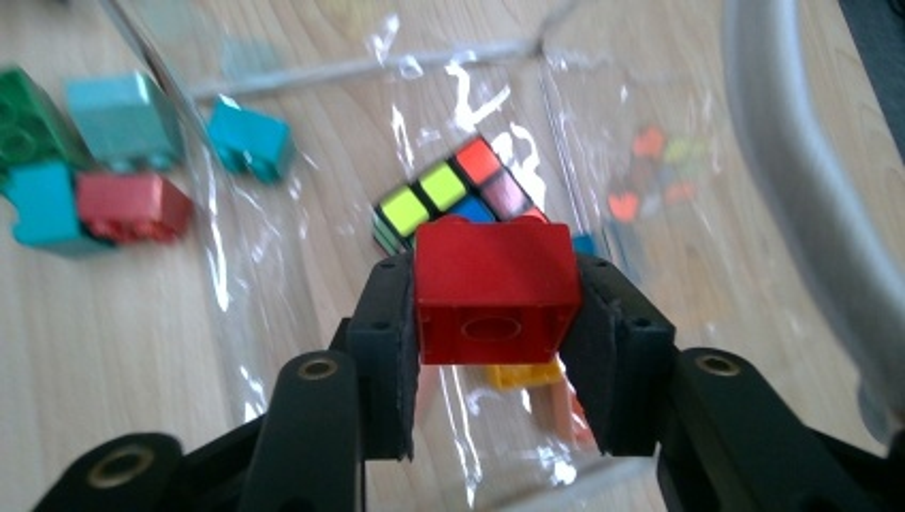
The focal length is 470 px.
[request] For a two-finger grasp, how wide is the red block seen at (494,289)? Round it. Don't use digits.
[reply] three centimetres
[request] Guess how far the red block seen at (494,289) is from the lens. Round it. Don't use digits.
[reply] nine centimetres
